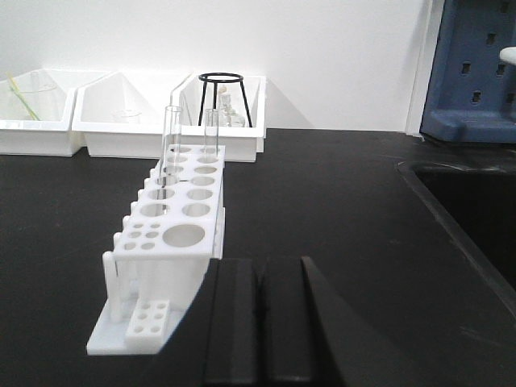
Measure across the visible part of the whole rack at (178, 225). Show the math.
Actual size ≈ 24.2 cm
Edges: (108, 354), (222, 146)
Apparent size = √((222 − 108)² + (354 − 146)²) = 237 px
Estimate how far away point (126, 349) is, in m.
0.307
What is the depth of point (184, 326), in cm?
8.3
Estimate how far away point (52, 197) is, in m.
0.544
